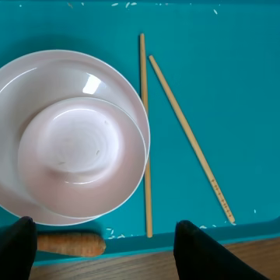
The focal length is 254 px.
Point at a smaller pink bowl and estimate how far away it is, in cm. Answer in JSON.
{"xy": [78, 156], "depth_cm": 28.1}
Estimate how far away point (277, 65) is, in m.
0.293
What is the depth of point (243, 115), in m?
0.303
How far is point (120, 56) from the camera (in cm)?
26.7
